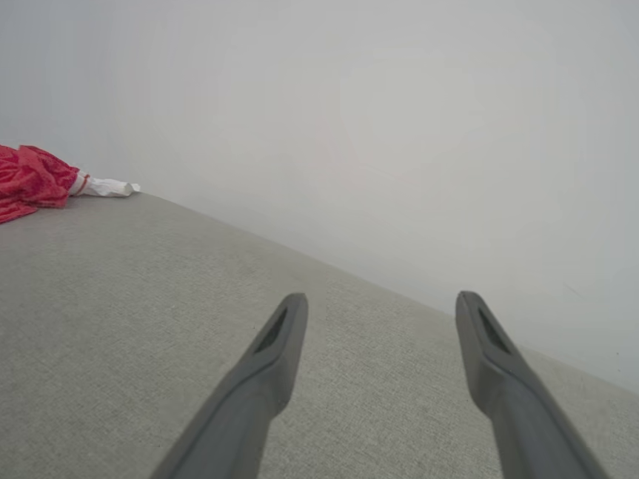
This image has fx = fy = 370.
What depth would a depth sensor at the camera report for the spot at pixel x=173, y=84? 27.6 inches
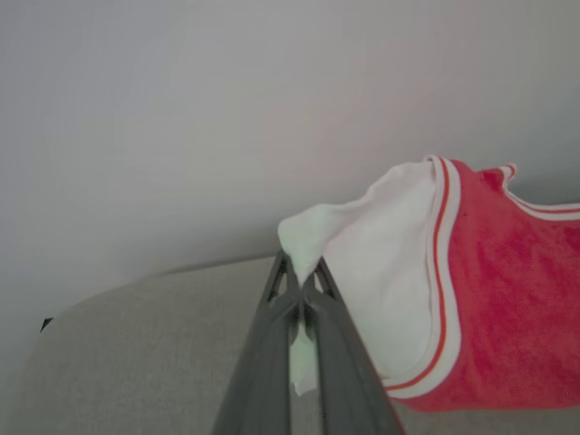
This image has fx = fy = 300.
What depth would a depth sensor at the camera report for the spot at pixel x=223, y=301? 12.1 inches
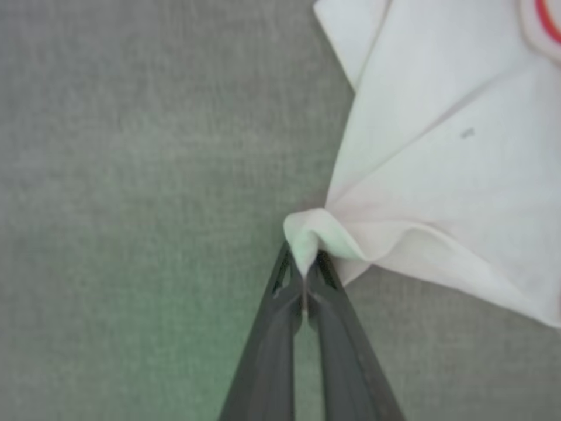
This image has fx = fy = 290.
What depth would a depth sensor at the camera report for the sleeves @ x=489, y=193? 3.4 inches
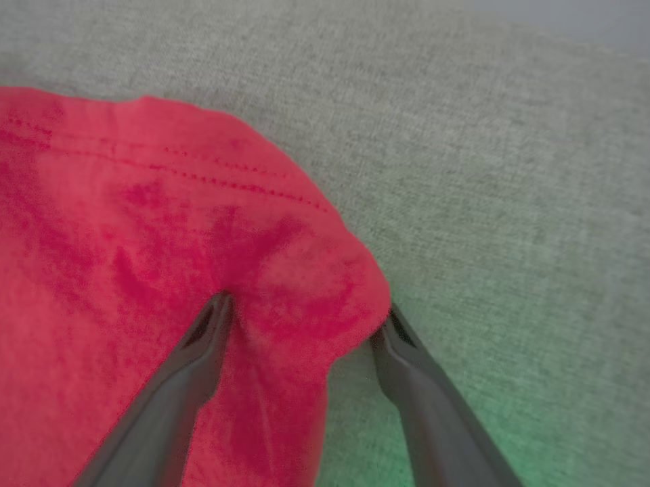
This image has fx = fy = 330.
What depth would a depth sensor at the camera report for the spot at pixel x=104, y=264? 4.7 inches
